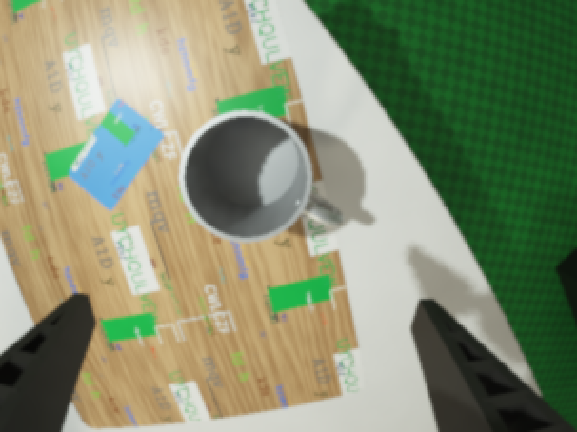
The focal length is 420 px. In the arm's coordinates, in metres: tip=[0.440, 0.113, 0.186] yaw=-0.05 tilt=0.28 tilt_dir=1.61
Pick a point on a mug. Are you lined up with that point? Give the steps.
Mug: at (250, 177)
Going straight down, the gripper lands at: (267, 168)
Gap right in the picture ≈ -0.014 m
Gap up in the picture ≈ -0.008 m
Picture right, in the arm's axes = (cos(yaw), sin(yaw)) = (cos(-0.05), sin(-0.05)) = (0.999, -0.050)
Picture up, in the arm's axes = (-sin(yaw), cos(yaw)) = (0.050, 0.999)
Move = gap right × picture right + gap up × picture up = -0.014 × (0.999, -0.050) + (-0.008) × (0.050, 0.999) = (-0.014, -0.007) m
New position = tip + move = (0.440, 0.113) + (-0.014, -0.007) = (0.426, 0.106) m
Length of the move = √((-0.014)² + (-0.007)²) = 0.016 m
Lined up (within 0.02 m)? 0.016 < 0.02, so yes
